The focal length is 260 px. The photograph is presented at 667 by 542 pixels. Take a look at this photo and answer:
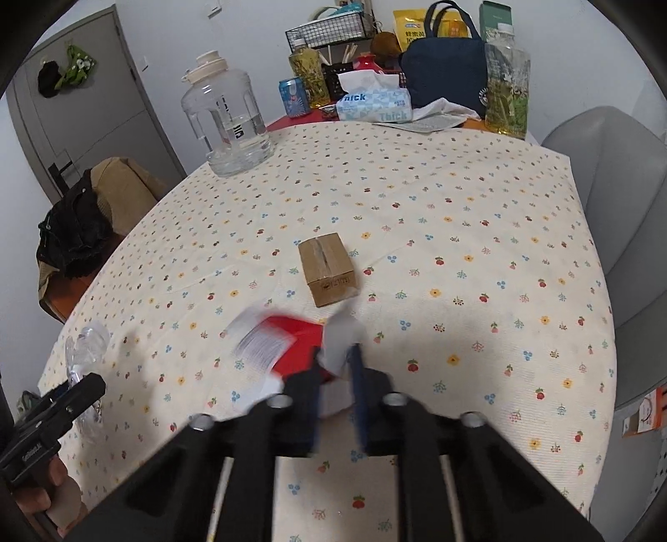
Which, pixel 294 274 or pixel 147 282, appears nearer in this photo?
pixel 294 274

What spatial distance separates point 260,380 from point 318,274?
0.264ft

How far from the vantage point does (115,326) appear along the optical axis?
0.222 metres

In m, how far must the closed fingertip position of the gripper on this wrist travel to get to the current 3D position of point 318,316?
0.054

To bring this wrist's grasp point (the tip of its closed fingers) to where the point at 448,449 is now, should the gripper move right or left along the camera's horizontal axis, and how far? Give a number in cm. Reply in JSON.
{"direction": "right", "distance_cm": 3.6}

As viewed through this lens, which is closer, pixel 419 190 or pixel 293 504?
pixel 293 504

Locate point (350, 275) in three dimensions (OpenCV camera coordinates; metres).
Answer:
(0.011, -0.007, 0.166)

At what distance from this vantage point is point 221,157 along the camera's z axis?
0.359 meters

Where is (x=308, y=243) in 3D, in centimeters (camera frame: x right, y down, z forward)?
(-1.9, -3.2, 19.0)

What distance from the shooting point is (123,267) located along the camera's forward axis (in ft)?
0.985

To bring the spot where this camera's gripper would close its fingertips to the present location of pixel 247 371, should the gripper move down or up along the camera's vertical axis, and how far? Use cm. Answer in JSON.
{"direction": "down", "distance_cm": 2.3}

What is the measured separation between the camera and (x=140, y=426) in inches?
5.67

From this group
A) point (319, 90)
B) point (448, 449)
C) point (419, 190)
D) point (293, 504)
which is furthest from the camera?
point (319, 90)

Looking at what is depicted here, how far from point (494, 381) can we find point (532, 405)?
0.109ft

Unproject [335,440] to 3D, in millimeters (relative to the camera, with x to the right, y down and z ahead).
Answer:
(1, 87, 127)

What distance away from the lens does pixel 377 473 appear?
4.34 inches

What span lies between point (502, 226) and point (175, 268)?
0.346 m

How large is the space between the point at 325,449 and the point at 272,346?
0.247 feet

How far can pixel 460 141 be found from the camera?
1.023 ft

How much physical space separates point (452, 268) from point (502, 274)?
0.139 ft

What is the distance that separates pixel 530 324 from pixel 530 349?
0.020 metres

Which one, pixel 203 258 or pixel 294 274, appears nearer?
pixel 294 274

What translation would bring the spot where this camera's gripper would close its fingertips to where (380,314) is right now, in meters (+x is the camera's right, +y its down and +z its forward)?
(0.030, -0.017, 0.042)

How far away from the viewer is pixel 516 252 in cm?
17.7

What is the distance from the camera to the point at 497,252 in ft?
0.594

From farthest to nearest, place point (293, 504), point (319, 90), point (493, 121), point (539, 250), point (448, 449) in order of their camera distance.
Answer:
point (319, 90)
point (493, 121)
point (539, 250)
point (293, 504)
point (448, 449)

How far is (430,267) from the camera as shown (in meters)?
0.186
